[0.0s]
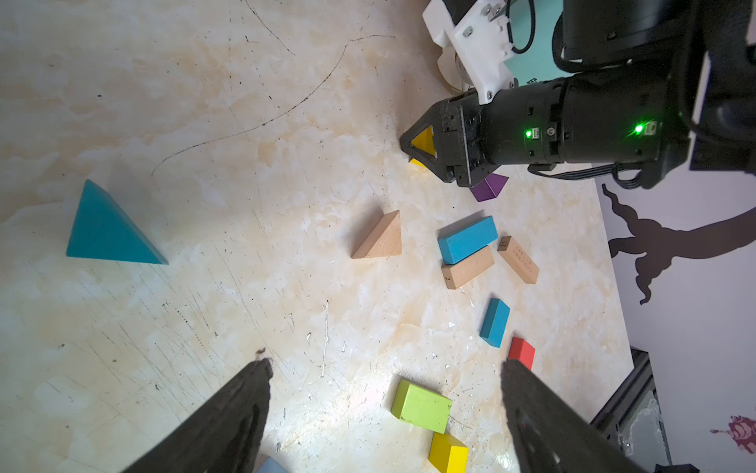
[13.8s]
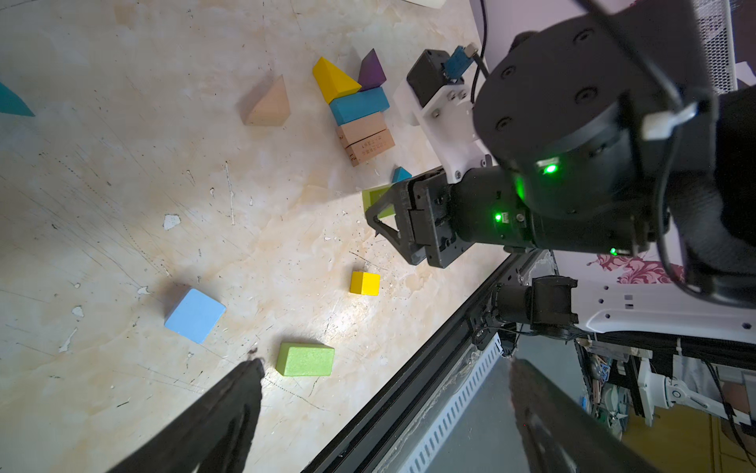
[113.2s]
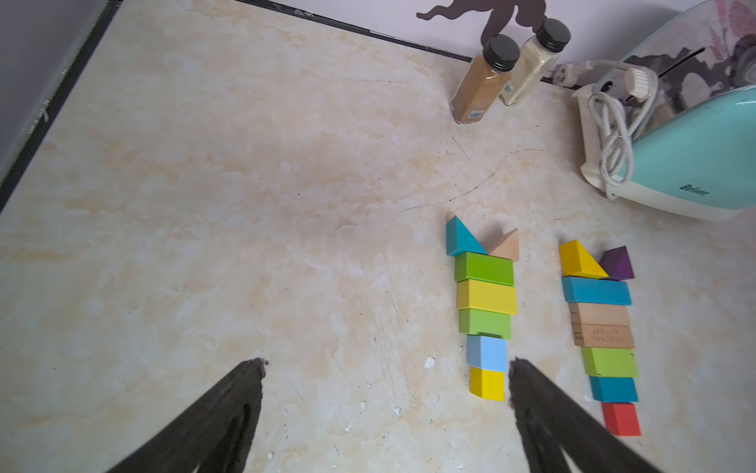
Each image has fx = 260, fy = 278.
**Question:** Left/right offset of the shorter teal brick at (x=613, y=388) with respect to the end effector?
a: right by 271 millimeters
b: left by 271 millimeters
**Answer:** a

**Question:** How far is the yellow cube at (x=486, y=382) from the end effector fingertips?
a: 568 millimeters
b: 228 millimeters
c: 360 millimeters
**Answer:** b

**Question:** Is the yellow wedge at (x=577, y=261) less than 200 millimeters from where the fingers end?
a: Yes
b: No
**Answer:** b

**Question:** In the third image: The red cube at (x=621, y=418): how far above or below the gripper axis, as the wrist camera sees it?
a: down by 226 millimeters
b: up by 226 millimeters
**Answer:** a

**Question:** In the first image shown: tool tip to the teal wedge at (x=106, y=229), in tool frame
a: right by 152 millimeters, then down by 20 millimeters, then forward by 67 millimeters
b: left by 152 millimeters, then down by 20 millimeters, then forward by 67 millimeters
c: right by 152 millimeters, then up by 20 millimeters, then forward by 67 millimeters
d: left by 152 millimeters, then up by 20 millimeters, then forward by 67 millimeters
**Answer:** d

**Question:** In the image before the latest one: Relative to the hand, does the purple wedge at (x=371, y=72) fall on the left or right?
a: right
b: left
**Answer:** b

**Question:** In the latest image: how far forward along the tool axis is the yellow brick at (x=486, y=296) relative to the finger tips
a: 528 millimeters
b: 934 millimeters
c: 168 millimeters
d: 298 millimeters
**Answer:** c

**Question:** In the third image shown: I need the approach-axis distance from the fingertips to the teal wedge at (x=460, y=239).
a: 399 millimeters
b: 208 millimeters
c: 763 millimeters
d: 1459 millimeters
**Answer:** b

